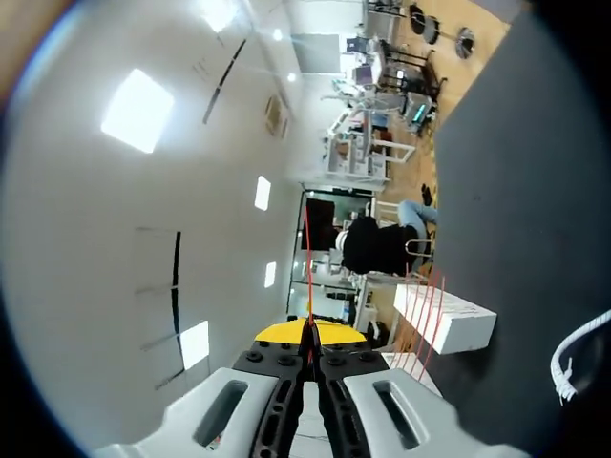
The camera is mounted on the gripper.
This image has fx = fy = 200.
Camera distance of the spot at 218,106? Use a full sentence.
The spot at 218,106 sits 196 centimeters from the camera.
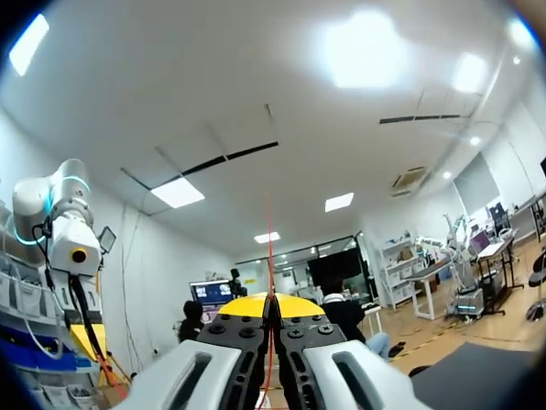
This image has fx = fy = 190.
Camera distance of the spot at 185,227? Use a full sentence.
The spot at 185,227 sits 362 centimeters from the camera.
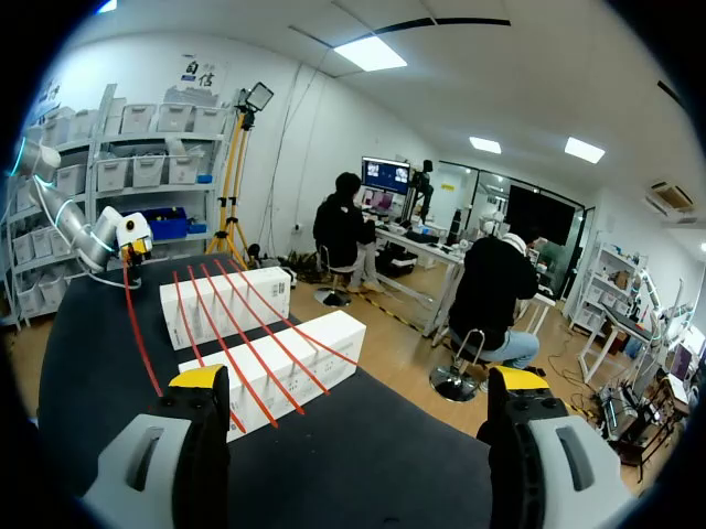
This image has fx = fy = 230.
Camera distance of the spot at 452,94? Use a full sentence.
The spot at 452,94 sits 218 centimeters from the camera.
